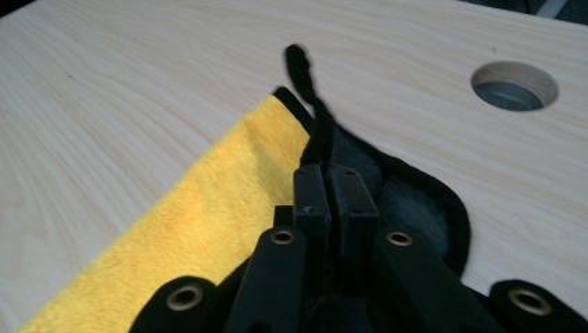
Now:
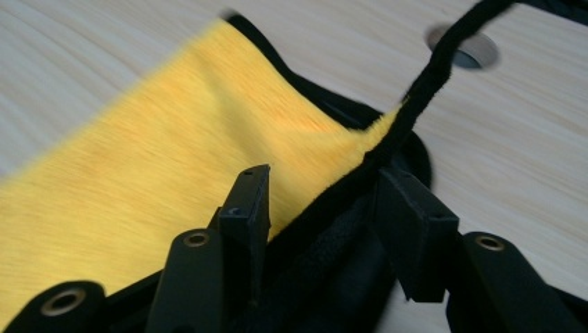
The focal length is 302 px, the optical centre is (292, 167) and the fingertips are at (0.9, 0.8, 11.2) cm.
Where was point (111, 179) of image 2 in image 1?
[185, 233]
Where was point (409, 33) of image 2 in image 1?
[455, 79]
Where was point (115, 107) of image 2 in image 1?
[188, 174]
